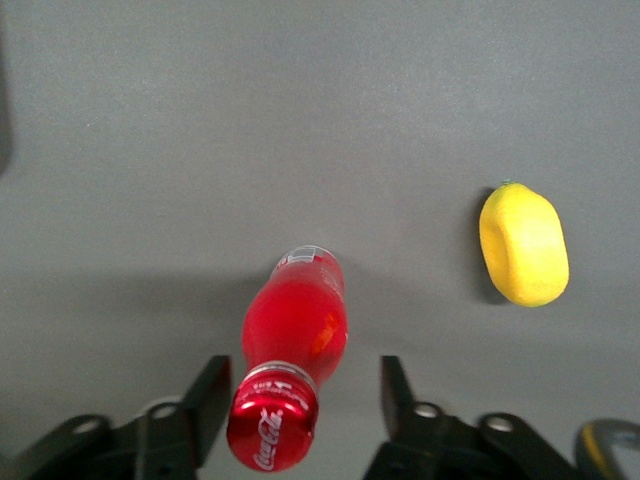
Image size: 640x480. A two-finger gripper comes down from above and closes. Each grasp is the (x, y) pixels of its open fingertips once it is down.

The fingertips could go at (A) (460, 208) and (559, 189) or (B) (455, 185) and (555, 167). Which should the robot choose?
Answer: A

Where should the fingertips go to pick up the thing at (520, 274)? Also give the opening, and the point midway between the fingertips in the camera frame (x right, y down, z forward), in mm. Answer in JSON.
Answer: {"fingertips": [[464, 250], [566, 239]], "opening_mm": 74, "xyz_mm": [137, 3, 275]}

